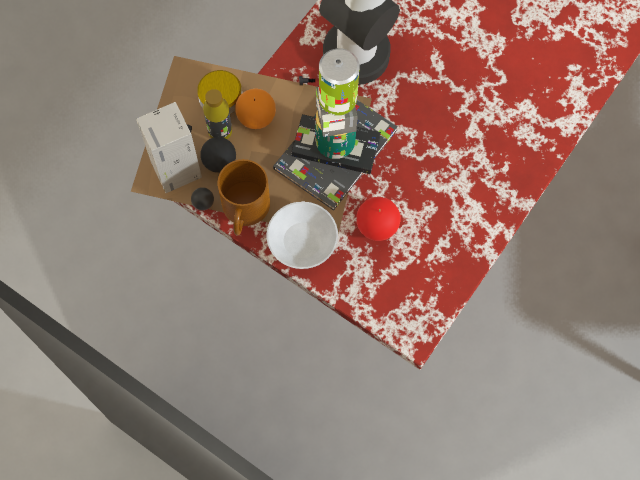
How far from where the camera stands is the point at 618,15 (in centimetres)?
219.2

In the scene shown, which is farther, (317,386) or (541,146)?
(317,386)

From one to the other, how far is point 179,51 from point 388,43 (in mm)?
1103

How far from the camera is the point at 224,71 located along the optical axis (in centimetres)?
210.6

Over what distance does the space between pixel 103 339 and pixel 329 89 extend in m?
1.260

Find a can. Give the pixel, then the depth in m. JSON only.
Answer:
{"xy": [338, 82], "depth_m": 1.773}

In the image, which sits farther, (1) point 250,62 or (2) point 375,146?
(1) point 250,62

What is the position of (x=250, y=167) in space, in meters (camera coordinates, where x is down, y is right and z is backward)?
(-0.132, -0.126, -1.995)

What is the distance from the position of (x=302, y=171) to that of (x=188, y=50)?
1155 millimetres

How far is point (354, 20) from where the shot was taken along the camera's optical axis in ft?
6.419

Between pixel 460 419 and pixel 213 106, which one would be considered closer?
pixel 213 106

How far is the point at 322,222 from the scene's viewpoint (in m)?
2.026

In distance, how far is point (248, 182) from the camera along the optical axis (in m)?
2.063

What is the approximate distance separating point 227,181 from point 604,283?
49.60 inches

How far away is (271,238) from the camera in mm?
2004

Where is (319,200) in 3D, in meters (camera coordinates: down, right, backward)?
(-0.074, -0.001, -2.054)

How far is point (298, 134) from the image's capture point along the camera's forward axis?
6.766 feet

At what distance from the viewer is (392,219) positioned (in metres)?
1.972

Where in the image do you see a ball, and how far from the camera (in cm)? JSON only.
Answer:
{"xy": [202, 198], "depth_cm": 201.1}
